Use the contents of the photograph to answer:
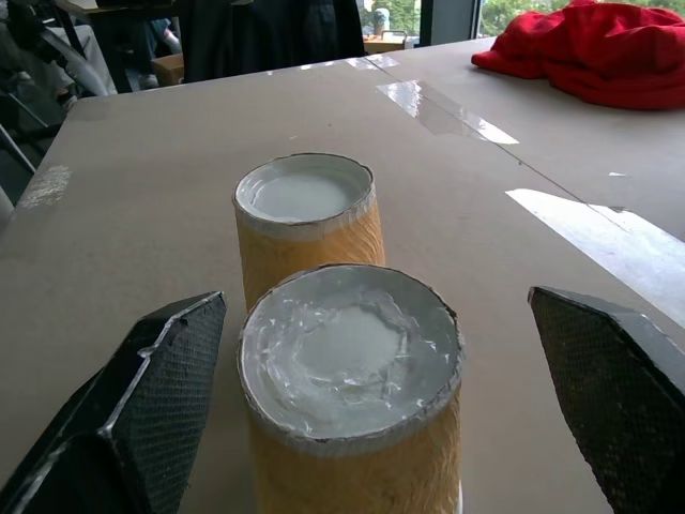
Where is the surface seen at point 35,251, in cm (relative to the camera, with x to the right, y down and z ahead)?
(-20.8, -0.5, 28.4)

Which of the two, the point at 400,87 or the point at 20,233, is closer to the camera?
the point at 20,233

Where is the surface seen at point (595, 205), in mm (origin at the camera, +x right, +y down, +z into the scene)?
(171, -36, 279)

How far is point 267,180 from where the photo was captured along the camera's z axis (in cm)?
16.4

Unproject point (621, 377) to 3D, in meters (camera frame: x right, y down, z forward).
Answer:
(0.046, 0.019, 0.068)

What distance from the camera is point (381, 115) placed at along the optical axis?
439mm

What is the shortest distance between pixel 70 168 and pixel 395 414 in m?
0.415

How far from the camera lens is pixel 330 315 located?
9.6cm

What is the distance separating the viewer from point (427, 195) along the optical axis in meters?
0.302

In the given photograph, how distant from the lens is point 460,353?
0.084 metres

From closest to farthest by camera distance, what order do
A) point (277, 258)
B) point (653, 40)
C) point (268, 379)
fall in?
point (268, 379) < point (277, 258) < point (653, 40)

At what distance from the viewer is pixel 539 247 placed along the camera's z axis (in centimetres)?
24.4

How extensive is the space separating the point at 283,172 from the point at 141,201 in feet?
0.675

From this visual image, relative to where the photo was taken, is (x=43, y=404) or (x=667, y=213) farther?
(x=667, y=213)

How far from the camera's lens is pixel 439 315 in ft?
0.294

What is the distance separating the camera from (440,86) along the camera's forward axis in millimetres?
506

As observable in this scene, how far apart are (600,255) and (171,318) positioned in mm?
241

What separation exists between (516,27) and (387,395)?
22.75 inches

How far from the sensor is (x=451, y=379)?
0.272ft

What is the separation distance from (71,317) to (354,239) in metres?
0.180

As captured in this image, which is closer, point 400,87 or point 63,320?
point 63,320

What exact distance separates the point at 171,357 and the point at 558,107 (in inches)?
18.46

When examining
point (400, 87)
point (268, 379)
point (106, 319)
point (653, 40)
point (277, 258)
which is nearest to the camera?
point (268, 379)
